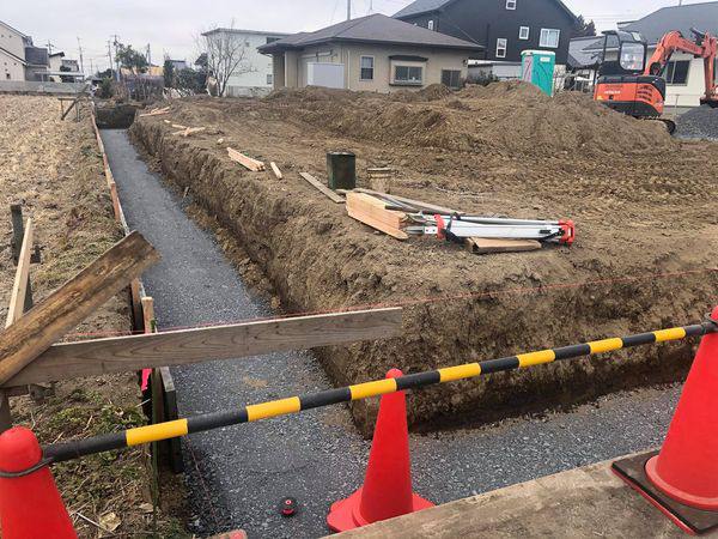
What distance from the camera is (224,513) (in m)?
4.21

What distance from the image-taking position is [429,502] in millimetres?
3988

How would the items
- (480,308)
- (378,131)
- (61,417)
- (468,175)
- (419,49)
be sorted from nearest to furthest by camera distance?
(61,417)
(480,308)
(468,175)
(378,131)
(419,49)

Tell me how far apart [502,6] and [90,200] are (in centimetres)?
3706

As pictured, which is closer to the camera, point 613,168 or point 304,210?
point 304,210

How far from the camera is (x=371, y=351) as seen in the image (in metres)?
5.12

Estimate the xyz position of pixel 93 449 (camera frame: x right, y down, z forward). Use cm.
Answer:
(-113, 77, 235)

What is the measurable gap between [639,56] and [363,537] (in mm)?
20354

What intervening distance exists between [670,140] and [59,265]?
55.1 ft

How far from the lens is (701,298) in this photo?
649 cm

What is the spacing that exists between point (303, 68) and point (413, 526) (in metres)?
34.0

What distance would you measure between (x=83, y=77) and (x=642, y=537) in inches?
3322

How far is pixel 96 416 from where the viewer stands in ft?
13.6

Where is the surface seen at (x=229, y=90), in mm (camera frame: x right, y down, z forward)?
(-10655, -14682, 45094)

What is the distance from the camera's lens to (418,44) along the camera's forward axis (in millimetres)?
29750

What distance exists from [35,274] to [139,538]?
5.32m

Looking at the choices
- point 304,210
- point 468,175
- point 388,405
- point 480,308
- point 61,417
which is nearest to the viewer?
point 388,405

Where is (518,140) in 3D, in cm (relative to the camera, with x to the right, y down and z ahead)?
(441, -355, 1518)

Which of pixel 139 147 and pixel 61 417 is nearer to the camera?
pixel 61 417

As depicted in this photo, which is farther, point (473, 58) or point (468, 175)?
point (473, 58)

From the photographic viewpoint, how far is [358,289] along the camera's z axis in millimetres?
5703

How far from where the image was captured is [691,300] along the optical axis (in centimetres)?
645

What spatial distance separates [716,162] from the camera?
1386 cm
